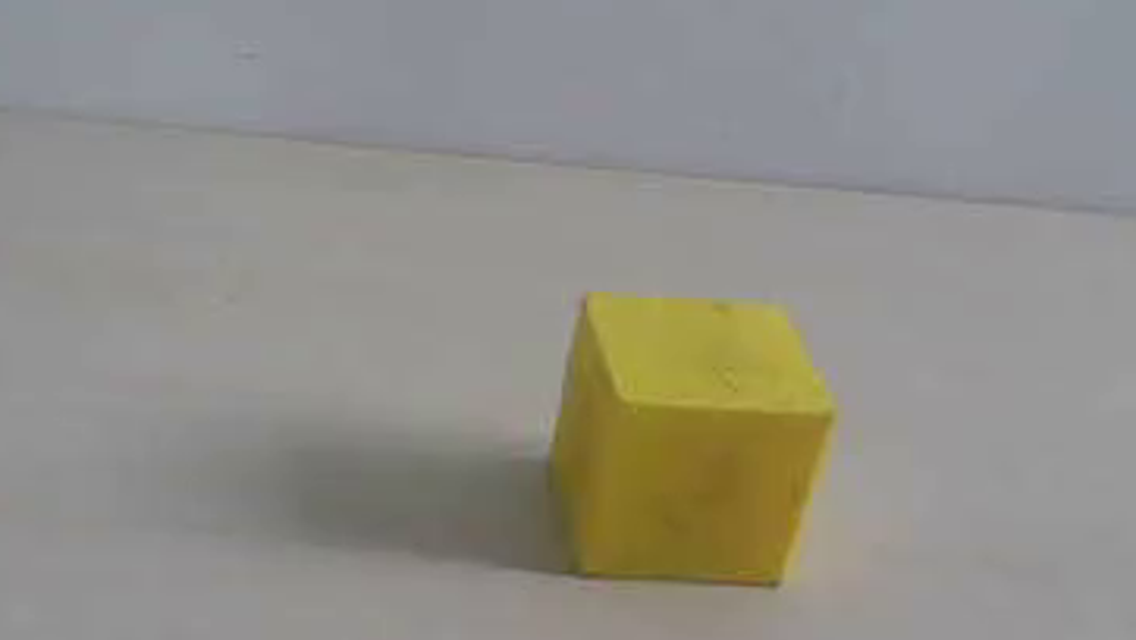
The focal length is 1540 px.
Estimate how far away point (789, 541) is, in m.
0.42
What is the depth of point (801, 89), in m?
0.64
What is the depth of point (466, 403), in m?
0.50
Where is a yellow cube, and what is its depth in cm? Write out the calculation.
Pixel: (691, 440)
Edge pixels: (685, 582), (700, 300)
Size in pixels = sqrt((700 - 685)^2 + (582 - 300)^2) = 282 px
Real size ≈ 7.9 cm
Distance from the camera = focal length * real size / size in pixels = 1540 * 7.9 / 282 = 43.1 cm
